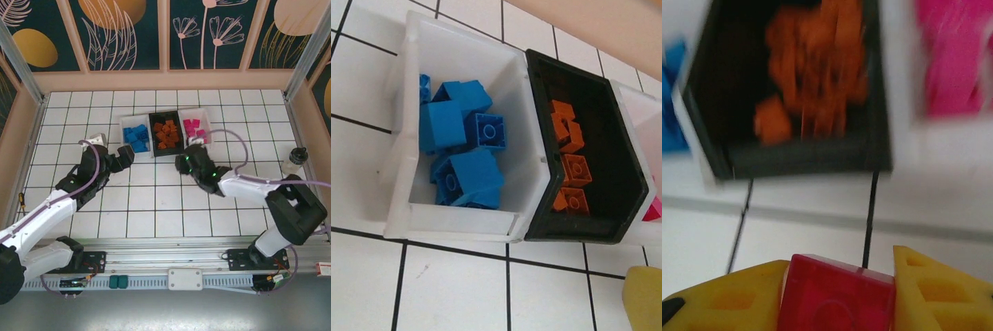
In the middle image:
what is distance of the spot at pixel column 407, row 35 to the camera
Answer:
Approximately 0.248 m
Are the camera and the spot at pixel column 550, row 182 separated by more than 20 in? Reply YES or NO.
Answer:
NO
